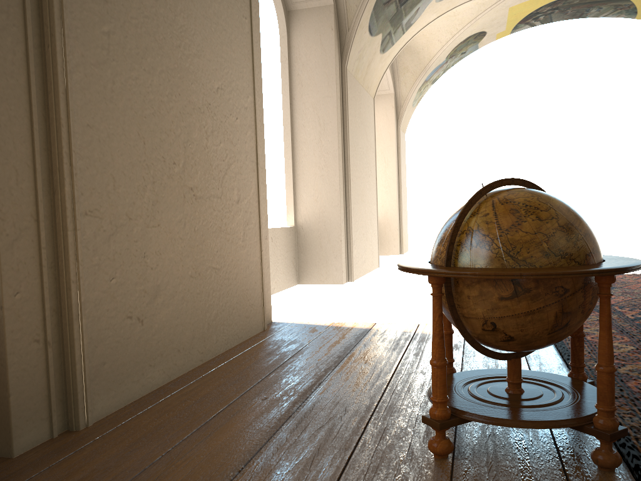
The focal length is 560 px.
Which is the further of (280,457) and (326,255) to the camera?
(326,255)

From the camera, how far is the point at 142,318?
4.10 metres

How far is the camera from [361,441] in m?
3.12

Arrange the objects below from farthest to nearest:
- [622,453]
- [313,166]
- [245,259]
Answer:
[313,166] > [245,259] > [622,453]

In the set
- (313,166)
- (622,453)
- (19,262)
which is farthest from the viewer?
(313,166)

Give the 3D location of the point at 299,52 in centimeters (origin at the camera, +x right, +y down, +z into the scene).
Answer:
(-40, -378, 1056)

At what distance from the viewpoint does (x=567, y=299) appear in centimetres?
269

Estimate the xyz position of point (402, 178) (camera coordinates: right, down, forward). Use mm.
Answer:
(2803, -2478, 18899)

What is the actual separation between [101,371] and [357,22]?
28.8ft

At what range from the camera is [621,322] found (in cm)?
602

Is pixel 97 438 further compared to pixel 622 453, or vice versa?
pixel 97 438

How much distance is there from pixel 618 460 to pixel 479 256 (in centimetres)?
115

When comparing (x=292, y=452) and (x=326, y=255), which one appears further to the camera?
(x=326, y=255)

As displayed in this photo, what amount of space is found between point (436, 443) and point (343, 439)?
56 centimetres

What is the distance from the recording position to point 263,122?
6.76 m

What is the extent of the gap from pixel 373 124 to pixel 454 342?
358 inches

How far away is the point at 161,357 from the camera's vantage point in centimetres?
434

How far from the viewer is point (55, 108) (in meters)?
3.33

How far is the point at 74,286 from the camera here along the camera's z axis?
11.2 ft

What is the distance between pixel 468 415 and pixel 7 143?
287 cm

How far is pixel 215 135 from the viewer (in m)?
5.30

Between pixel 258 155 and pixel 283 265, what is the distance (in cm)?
400

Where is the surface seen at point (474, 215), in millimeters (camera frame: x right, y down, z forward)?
(802, -190, 2897)
